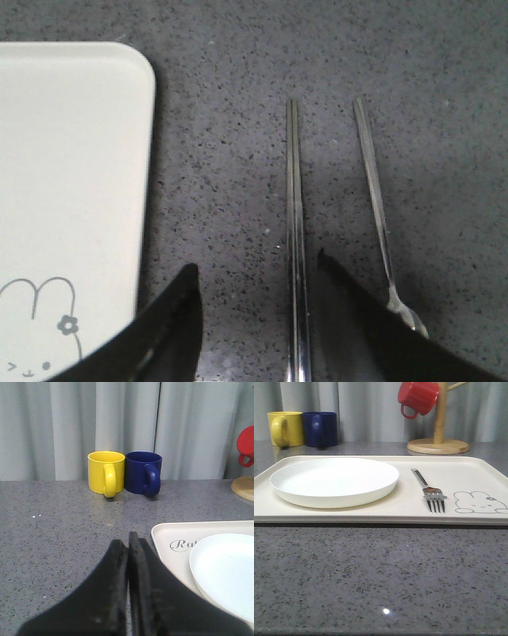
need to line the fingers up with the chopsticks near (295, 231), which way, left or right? Right.
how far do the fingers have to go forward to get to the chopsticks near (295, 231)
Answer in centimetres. 12.1 cm.
